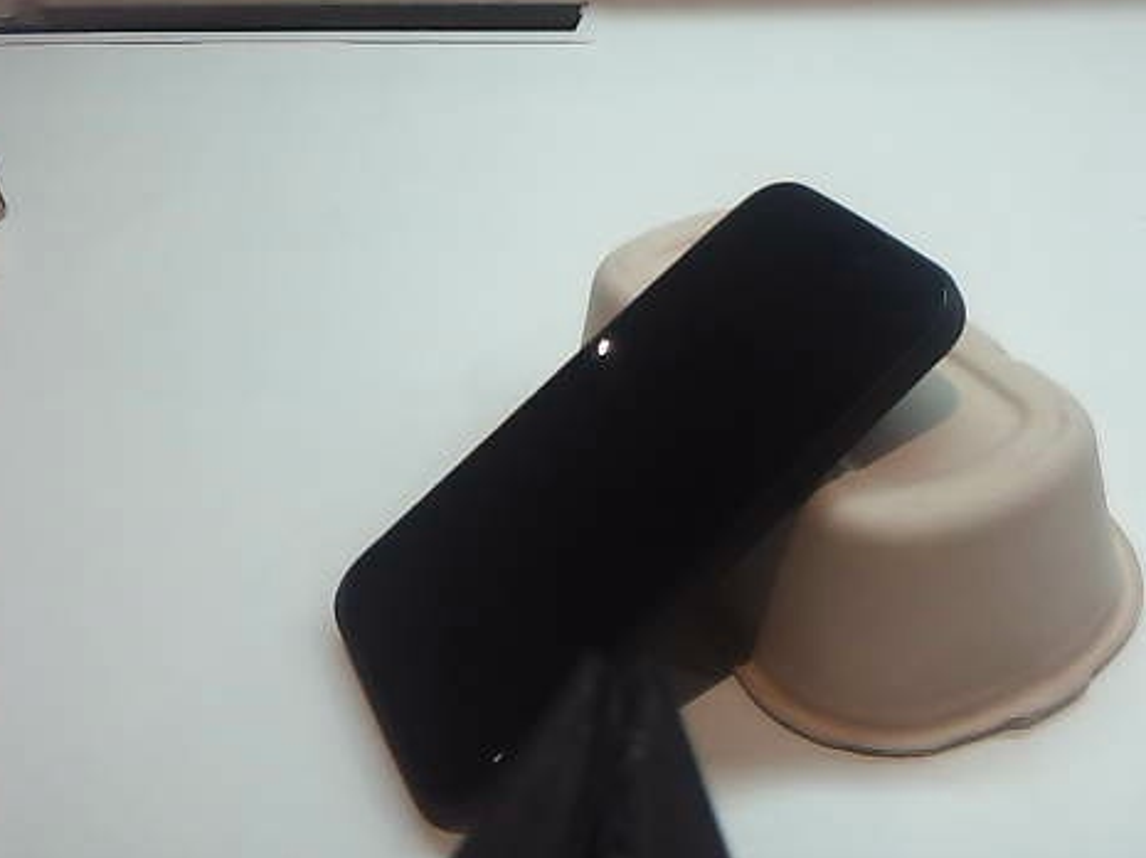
How wide does the off-white rounded pulp stand located at 962,568 measure? [inches] Tell me briefly.
=> I'd estimate 3.8 inches.
Depth of the flat glossy black phone located at 654,491 from the viewer? [inches] Tell me briefly.
=> The camera is 9.9 inches from the flat glossy black phone located at 654,491.
